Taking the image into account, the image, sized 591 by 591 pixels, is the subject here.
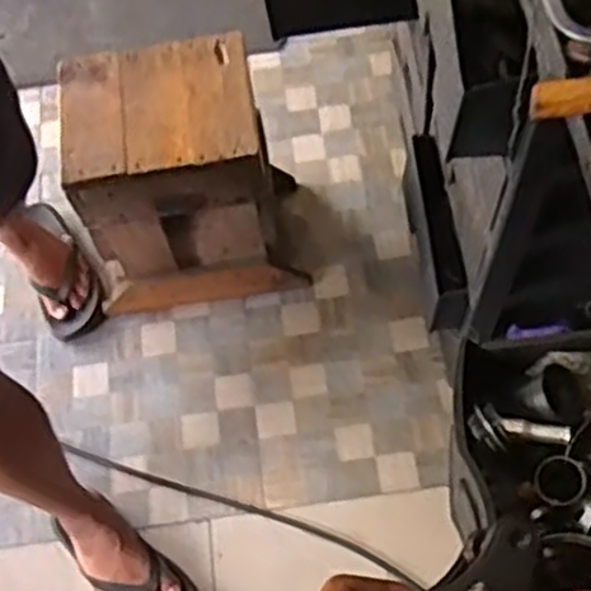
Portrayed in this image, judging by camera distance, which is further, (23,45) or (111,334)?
(23,45)

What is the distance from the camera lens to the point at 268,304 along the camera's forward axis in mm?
1687

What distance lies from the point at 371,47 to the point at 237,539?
1.13m

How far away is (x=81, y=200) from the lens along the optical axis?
1.37m

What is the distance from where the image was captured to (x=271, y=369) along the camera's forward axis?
161.4 centimetres

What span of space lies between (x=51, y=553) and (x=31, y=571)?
1.75 inches

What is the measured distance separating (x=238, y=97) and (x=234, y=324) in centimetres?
43.4

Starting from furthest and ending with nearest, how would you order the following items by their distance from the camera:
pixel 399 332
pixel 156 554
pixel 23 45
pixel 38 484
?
1. pixel 23 45
2. pixel 399 332
3. pixel 156 554
4. pixel 38 484

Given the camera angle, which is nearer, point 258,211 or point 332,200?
point 258,211

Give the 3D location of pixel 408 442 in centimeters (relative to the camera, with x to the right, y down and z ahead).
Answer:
(19.5, 25.5, 150.9)

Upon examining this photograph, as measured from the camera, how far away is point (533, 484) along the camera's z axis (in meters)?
0.70

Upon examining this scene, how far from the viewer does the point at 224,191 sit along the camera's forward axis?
1391 millimetres

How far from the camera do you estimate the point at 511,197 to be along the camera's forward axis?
108.1 cm

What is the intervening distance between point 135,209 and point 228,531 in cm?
54.8

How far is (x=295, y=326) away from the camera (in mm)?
1664

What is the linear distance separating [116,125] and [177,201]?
0.14 m

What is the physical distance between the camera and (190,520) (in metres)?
1.47

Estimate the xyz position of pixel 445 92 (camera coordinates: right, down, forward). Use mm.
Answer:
(171, -229, 1032)

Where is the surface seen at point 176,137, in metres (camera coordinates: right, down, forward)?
(-0.179, -0.234, 1.370)

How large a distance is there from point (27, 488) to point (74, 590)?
0.30m

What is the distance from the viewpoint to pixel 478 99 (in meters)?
0.96

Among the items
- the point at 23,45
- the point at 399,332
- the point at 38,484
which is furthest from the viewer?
the point at 23,45

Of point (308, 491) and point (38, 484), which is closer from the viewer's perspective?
point (38, 484)
